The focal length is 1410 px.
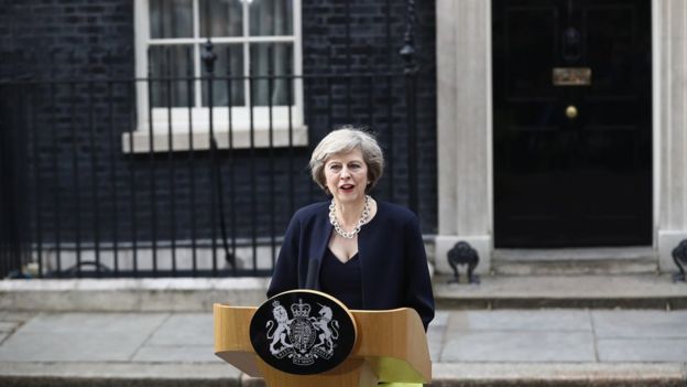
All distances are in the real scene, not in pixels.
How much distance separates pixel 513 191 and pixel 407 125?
39.5 inches

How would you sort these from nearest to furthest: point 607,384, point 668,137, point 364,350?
1. point 364,350
2. point 607,384
3. point 668,137

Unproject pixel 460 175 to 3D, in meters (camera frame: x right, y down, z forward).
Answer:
(0.80, -0.12, 9.65)

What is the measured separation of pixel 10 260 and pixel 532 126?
375 cm

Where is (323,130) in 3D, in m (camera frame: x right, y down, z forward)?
(-0.14, -0.44, 9.88)

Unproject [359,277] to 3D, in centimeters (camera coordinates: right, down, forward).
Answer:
(5, 27, 458)

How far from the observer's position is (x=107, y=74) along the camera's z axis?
9.94 m

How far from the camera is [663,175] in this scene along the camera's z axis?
9.52 metres

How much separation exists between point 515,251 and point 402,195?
2.95ft

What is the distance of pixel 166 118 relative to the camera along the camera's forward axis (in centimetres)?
1009

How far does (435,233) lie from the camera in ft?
32.6

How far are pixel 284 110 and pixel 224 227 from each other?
1.06 metres

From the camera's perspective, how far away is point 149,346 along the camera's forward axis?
8.37 meters

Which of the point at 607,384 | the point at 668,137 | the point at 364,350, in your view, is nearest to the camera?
the point at 364,350

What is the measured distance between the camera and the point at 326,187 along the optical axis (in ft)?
15.7

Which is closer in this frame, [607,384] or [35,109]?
[607,384]

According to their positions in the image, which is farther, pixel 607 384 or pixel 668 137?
pixel 668 137

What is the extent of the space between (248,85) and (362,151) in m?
5.49

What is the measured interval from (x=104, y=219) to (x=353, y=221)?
5.70m

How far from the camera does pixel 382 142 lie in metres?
9.85

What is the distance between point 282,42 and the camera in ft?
32.9

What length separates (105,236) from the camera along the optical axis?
10125mm

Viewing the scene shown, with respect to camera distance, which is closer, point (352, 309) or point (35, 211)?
point (352, 309)
